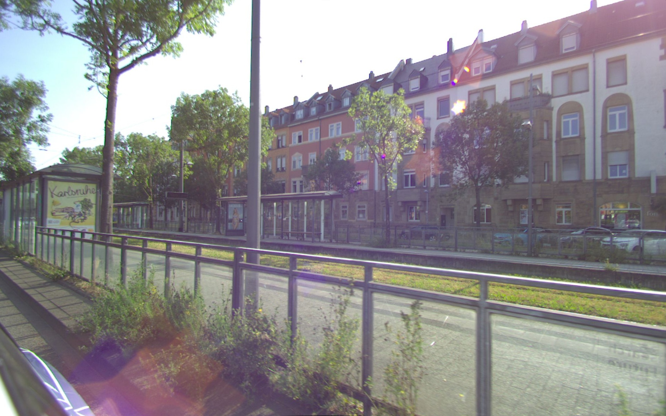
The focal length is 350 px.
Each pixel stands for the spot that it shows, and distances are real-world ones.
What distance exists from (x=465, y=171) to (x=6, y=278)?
89.5ft

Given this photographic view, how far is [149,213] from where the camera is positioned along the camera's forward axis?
32.7 meters

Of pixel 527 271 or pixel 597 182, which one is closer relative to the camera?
pixel 527 271

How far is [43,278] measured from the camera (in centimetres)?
734

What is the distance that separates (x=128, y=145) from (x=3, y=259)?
2389 cm

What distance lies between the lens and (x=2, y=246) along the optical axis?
1313 cm

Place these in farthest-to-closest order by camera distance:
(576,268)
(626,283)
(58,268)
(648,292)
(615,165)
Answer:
(615,165)
(576,268)
(626,283)
(648,292)
(58,268)

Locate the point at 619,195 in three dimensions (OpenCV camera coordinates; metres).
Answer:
(22.01, -0.88, 26.14)

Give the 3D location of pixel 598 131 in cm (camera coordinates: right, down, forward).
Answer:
(2115, -570, 2708)

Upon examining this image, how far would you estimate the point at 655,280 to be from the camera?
26.3ft

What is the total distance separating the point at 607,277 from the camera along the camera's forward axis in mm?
8609

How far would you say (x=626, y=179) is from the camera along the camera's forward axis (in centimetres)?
2589

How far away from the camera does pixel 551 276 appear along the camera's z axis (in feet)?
31.0

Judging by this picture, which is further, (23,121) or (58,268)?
(23,121)

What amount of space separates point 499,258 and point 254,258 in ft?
28.7

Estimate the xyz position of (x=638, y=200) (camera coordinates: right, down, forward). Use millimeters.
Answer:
(22791, -462, 25427)

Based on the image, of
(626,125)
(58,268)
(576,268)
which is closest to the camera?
(58,268)

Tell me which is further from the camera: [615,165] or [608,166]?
[615,165]

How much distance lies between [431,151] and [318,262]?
48.7 feet

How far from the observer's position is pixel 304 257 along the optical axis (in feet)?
46.0

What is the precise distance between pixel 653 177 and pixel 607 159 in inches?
120

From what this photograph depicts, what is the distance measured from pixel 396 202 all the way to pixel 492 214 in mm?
10090

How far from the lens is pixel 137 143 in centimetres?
3023
